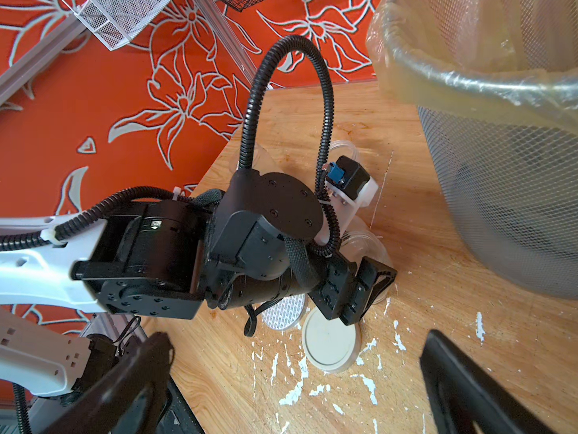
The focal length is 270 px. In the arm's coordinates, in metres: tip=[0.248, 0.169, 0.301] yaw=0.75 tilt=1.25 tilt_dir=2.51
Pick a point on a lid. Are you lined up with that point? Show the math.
Lid: at (329, 339)
Going straight down, the gripper lands at: (432, 418)
Offset right in the image: about -0.108 m
Offset up in the image: about 0.084 m
Image right, in the arm's axes = (cos(yaw), sin(yaw)) = (cos(0.75), sin(0.75)) = (0.732, 0.682)
Image up, in the arm's axes = (-sin(yaw), cos(yaw)) = (-0.682, 0.732)
Move = offset right * image right + offset up * image up = -0.108 * (0.732, 0.682) + 0.084 * (-0.682, 0.732) = (-0.136, -0.012) m
Target = tip + move = (0.248, 0.169) + (-0.136, -0.012) = (0.112, 0.157) m
Length of the move = sqrt((-0.136)^2 + (-0.012)^2) = 0.137 m
Lined up (within 0.02 m)? 0.137 >= 0.02, so no
